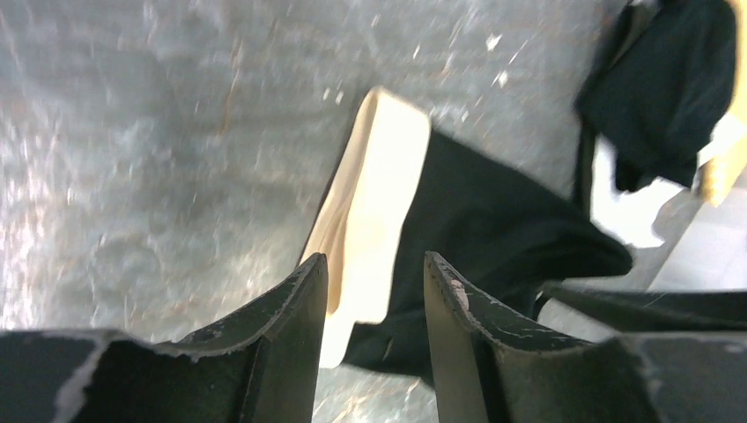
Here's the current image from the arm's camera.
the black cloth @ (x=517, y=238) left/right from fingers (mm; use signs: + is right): 101
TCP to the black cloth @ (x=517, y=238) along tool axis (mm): 76
